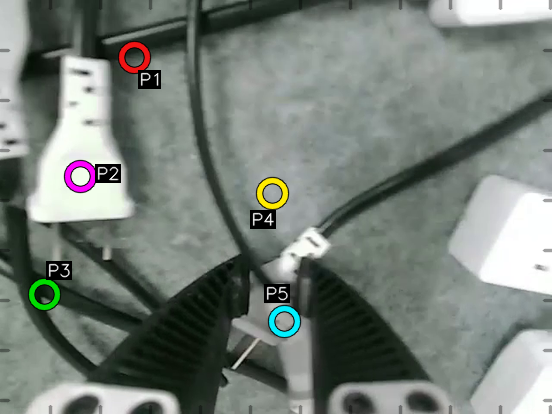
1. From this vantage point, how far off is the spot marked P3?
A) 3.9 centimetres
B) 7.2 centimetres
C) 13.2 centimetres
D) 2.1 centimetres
C) 13.2 centimetres
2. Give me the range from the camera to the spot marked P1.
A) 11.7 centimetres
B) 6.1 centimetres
A) 11.7 centimetres
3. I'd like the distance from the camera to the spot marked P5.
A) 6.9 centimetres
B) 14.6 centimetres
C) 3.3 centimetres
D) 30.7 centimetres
B) 14.6 centimetres
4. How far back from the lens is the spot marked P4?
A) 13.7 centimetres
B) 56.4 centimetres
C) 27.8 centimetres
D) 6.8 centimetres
A) 13.7 centimetres
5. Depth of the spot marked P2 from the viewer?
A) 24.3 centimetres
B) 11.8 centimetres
B) 11.8 centimetres
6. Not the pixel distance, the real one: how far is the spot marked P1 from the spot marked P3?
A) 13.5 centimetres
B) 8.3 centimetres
B) 8.3 centimetres
